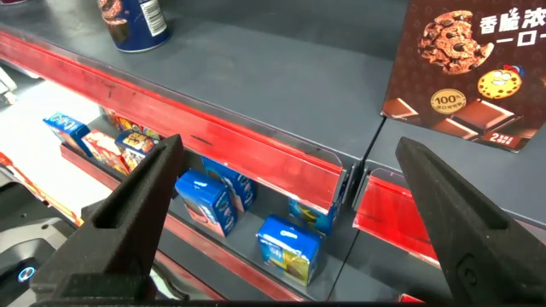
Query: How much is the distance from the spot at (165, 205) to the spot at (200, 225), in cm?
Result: Roughly 55.9 centimeters
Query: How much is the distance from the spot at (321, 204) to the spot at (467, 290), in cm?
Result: Roughly 13.4 centimeters
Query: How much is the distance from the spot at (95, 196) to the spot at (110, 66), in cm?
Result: Roughly 128.8 centimeters
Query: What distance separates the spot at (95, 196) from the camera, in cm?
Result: Roughly 135.6 centimeters
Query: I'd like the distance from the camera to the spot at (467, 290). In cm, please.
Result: Roughly 7.9 centimeters
